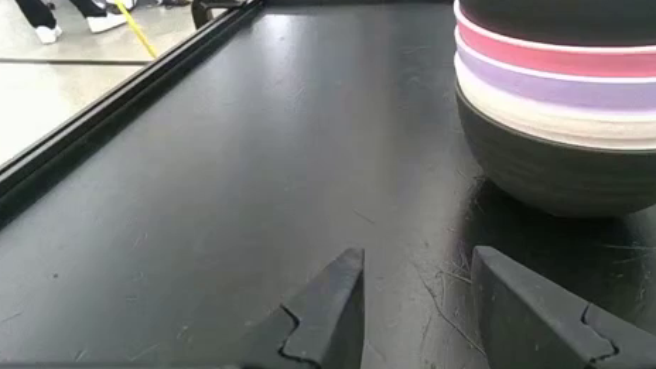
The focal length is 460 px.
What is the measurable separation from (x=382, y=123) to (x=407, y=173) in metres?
0.08

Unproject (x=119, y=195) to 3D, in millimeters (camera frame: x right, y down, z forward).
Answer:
(-156, 9, 364)

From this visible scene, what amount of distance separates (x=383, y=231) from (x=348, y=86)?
0.21 meters

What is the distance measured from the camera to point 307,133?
399 mm

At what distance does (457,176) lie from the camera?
1.058 feet

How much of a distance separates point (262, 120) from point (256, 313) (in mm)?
217

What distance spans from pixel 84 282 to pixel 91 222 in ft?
0.20

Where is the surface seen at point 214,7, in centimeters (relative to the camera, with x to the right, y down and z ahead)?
(-16.7, -26.2, 70.3)

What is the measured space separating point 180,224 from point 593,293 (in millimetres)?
262

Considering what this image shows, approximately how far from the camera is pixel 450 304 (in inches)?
9.32

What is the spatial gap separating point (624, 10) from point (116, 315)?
29.0 centimetres

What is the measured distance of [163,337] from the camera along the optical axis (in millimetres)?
253

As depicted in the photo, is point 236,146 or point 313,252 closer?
point 313,252

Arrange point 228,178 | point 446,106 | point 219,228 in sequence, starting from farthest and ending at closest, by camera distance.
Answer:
point 446,106 > point 228,178 > point 219,228

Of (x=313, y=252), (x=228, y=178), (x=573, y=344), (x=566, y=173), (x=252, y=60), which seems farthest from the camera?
(x=252, y=60)

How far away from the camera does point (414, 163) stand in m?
0.34

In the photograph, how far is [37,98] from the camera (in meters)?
2.81

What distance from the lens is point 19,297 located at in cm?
29.5

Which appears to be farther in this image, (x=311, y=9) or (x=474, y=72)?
(x=311, y=9)

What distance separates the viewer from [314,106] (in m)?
0.44

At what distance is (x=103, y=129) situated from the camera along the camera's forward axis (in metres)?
0.45

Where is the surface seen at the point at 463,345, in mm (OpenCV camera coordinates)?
(66, 79, 217)

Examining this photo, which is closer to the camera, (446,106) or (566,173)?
(566,173)
